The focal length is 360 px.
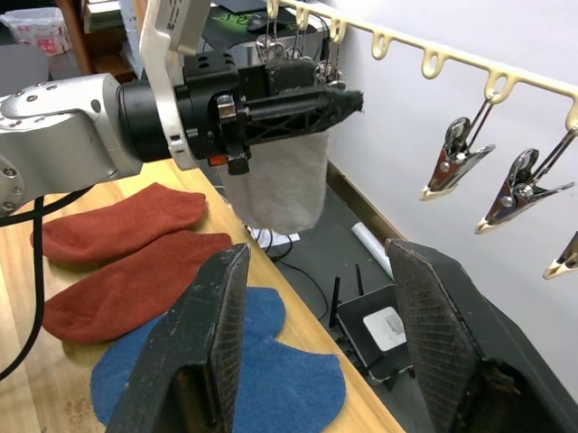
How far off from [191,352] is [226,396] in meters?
0.016

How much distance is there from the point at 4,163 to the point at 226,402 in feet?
0.605

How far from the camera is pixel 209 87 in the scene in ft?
0.635

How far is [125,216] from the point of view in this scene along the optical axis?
430 mm

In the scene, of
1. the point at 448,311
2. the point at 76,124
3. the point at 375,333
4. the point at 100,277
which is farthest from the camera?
the point at 375,333

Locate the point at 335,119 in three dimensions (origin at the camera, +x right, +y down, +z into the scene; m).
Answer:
(0.029, -0.057, 0.220)

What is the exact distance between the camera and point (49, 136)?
0.178 meters

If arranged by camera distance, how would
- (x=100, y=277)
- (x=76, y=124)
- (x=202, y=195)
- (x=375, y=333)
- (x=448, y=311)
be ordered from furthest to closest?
1. (x=375, y=333)
2. (x=202, y=195)
3. (x=100, y=277)
4. (x=76, y=124)
5. (x=448, y=311)

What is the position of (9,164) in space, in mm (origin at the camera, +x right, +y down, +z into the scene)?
(-145, -24, 181)

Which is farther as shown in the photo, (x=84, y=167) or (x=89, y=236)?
(x=89, y=236)

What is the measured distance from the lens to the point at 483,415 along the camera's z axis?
62 millimetres

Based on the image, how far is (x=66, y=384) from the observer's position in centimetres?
30.3

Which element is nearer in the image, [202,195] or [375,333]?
[202,195]

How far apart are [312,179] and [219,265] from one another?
0.217m

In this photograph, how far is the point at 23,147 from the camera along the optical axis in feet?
0.583

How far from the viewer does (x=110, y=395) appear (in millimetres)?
293

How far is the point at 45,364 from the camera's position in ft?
1.022

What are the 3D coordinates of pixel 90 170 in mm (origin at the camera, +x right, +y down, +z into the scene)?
(-113, -23, 200)

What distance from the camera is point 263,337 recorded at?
1.131 feet

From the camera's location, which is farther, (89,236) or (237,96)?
(89,236)

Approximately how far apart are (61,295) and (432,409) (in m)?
0.362

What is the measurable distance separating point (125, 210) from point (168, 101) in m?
0.288

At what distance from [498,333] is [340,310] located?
102.5 centimetres
